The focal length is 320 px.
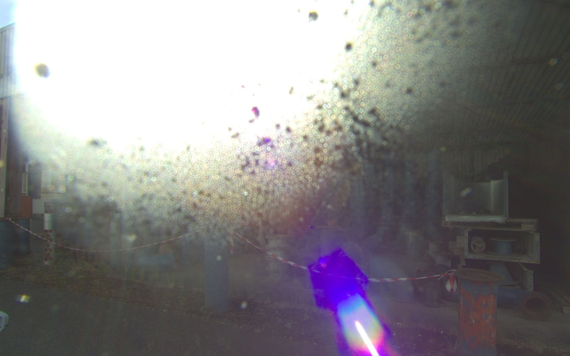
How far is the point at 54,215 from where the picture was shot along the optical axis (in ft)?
23.2

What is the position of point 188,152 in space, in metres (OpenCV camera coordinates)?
(-6.43, -1.63, 21.52)

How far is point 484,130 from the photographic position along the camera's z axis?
43.8 ft

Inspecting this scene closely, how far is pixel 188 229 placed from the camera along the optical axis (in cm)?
696

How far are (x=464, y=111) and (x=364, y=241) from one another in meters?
8.04

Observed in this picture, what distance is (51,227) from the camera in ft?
23.1

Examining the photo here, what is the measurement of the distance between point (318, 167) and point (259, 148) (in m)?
3.80

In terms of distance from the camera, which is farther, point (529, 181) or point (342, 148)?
point (342, 148)

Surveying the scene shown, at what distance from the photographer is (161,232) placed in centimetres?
762

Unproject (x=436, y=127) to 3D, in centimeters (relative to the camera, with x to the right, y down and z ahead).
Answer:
(653, -210, 1376)

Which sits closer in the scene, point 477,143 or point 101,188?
point 101,188

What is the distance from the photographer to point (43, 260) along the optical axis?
7291 millimetres

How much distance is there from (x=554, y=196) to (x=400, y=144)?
11948 mm

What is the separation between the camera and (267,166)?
2112 cm

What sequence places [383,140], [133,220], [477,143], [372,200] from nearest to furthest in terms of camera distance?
[133,220], [372,200], [383,140], [477,143]

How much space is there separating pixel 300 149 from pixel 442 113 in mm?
8214

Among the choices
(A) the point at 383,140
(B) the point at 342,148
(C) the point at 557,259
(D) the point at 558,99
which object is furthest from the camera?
(B) the point at 342,148

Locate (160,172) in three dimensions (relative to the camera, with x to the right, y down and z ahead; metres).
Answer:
(-2.77, -0.12, 7.16)

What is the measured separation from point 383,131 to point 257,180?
9945 mm

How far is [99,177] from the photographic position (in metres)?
12.3

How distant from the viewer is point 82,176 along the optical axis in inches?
428

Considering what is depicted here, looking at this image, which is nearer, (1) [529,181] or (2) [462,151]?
(1) [529,181]

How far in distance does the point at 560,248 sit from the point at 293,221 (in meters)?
8.14
